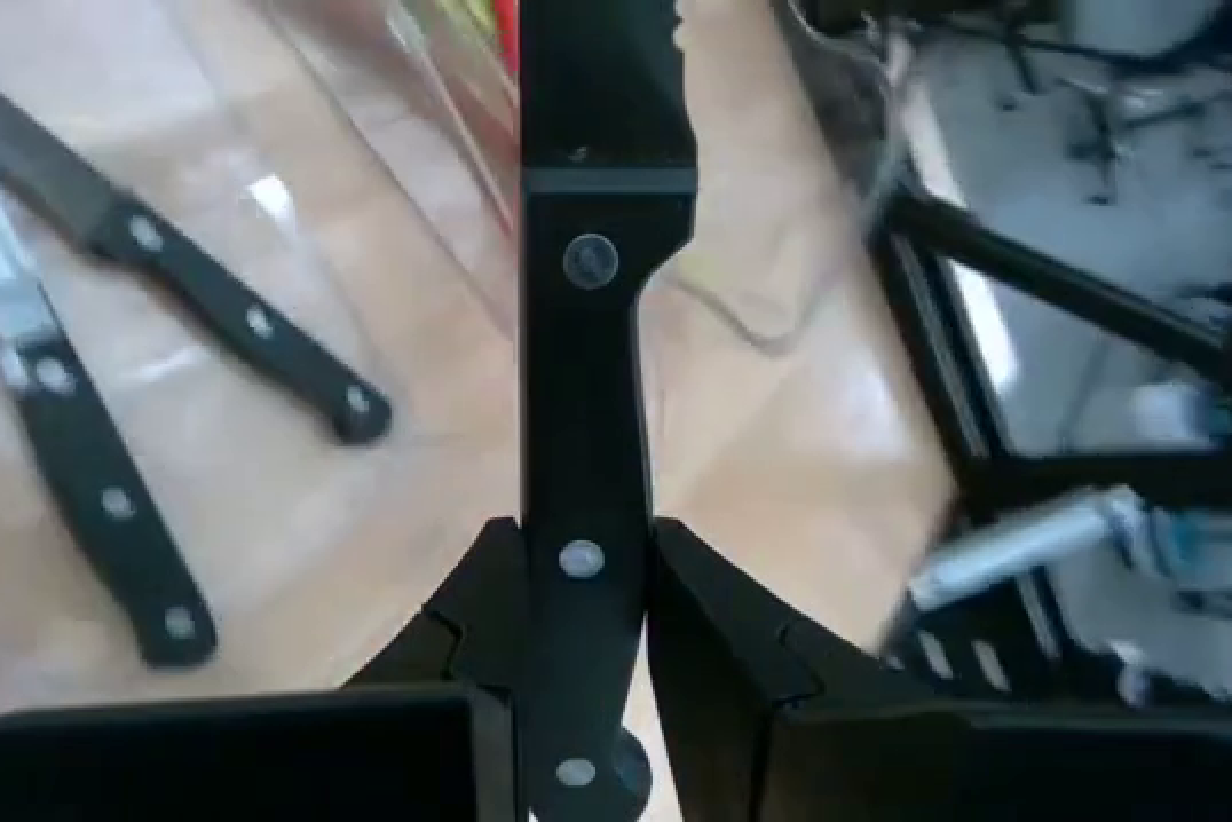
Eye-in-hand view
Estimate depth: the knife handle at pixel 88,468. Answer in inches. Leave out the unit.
7.5
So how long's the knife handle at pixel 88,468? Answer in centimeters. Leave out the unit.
9.7
